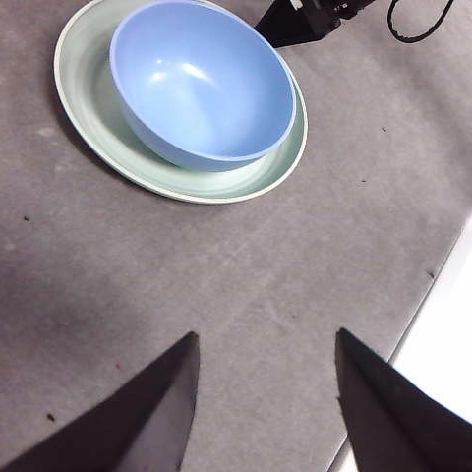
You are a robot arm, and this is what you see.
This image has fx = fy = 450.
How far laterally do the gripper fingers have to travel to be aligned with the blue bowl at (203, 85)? Looks like 2 inches left.
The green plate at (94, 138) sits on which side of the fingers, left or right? From what I can see, left.
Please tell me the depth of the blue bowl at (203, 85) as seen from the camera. I'd say 15 inches.
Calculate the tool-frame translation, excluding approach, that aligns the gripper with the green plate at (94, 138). Move the gripper 5 inches left and 1 inch up.
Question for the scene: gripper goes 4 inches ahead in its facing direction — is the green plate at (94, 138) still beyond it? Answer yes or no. Yes.
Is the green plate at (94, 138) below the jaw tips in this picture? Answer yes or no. No.
